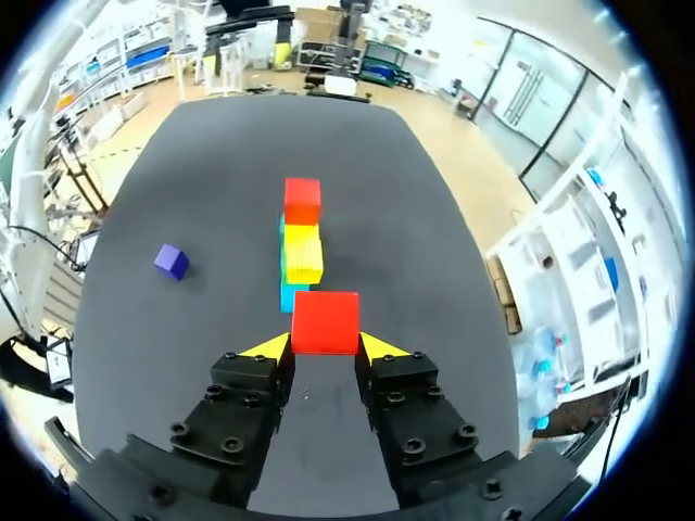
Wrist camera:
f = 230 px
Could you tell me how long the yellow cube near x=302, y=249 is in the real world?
~51 mm
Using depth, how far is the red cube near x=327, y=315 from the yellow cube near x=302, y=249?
~101 mm
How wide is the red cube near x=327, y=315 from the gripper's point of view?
~29 mm
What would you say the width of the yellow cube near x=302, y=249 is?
~32 mm
